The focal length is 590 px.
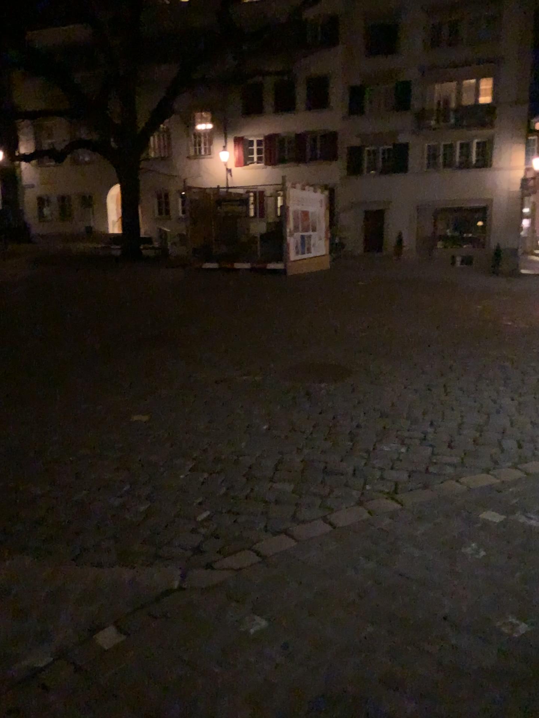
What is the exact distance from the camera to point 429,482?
3.26 meters

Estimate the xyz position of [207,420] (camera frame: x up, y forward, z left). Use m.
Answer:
(-0.51, 4.37, 0.45)

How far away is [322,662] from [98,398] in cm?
343

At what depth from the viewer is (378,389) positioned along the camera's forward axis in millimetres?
4992

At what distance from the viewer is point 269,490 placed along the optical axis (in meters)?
3.26

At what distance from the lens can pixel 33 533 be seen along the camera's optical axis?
2.84 m

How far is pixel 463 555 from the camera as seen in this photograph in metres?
2.52

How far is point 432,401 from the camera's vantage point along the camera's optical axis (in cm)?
467

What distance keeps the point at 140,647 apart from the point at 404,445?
87.9 inches

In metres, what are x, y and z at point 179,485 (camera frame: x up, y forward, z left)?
(-0.76, 3.36, 0.50)

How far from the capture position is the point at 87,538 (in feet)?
9.18

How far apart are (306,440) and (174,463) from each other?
89 cm

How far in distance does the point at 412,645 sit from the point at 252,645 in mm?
542

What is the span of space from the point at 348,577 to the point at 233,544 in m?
0.58

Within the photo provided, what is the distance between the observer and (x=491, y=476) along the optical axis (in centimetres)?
327

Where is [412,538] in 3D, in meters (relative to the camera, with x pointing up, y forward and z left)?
(-0.85, 2.69, -0.65)

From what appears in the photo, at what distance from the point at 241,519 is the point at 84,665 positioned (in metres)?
1.11

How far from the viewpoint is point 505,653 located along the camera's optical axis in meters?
1.95
